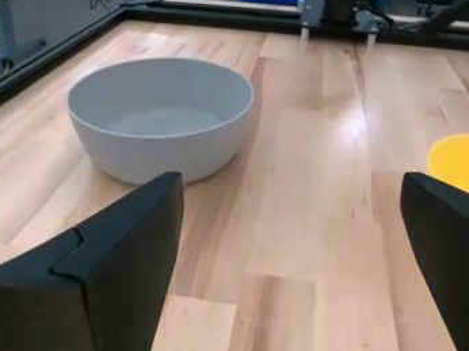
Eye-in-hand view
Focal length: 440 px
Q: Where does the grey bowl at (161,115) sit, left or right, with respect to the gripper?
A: left
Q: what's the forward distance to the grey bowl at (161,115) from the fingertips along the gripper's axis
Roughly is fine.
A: 32cm
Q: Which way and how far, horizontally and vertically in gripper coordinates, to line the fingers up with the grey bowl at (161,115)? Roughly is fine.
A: 11cm left, 9cm down
